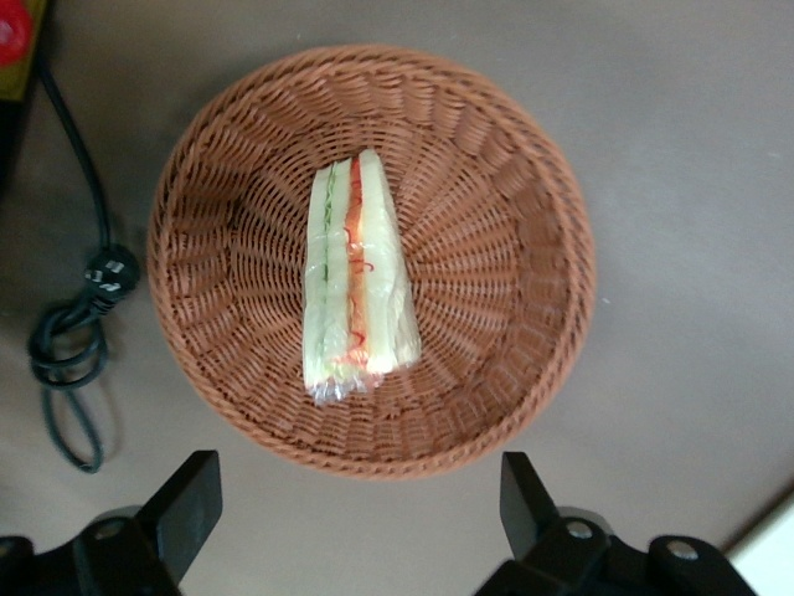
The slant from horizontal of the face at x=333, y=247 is 48°.
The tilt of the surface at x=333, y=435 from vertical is 30°.
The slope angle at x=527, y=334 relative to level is 58°.
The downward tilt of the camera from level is 71°.
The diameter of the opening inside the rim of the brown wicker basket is 27 centimetres.
